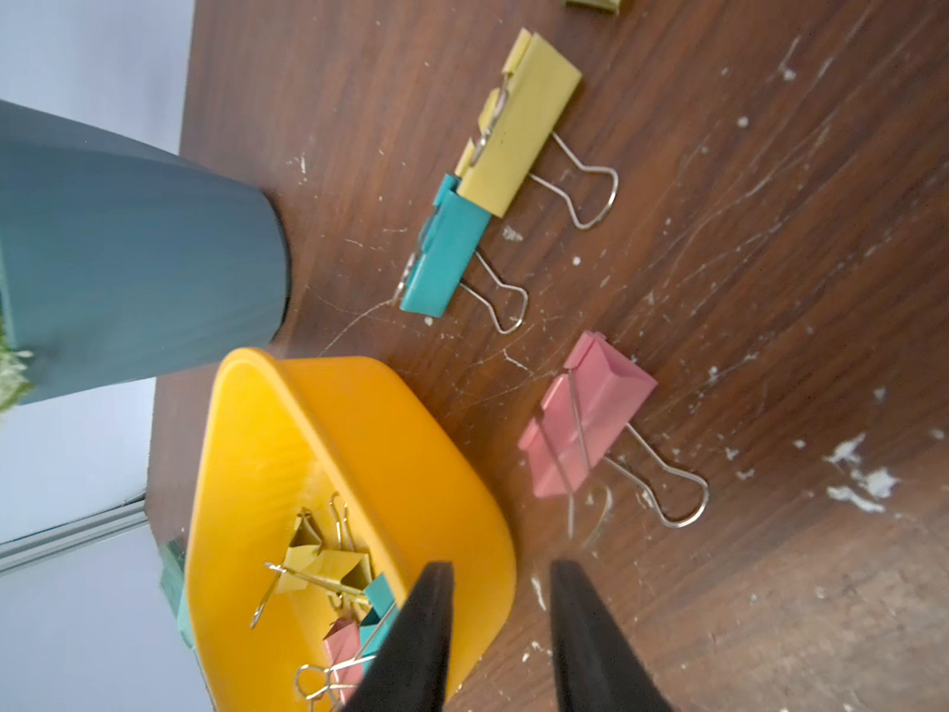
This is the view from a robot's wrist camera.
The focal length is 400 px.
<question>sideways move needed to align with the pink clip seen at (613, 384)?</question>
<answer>right: 0.040 m</answer>
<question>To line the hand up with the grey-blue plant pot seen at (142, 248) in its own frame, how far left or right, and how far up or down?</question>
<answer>left: 0.165 m, up: 0.048 m</answer>
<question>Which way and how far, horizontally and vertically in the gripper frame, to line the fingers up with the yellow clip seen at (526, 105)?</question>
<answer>right: 0.013 m, up: 0.099 m</answer>
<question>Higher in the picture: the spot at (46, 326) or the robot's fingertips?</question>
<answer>the spot at (46, 326)</answer>
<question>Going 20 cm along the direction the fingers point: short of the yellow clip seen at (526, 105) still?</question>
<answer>no</answer>
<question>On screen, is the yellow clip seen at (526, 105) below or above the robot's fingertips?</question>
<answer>above</answer>
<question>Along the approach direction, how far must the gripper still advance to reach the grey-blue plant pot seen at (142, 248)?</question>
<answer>~0.128 m</answer>
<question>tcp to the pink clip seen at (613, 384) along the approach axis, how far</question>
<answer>~0.048 m</answer>
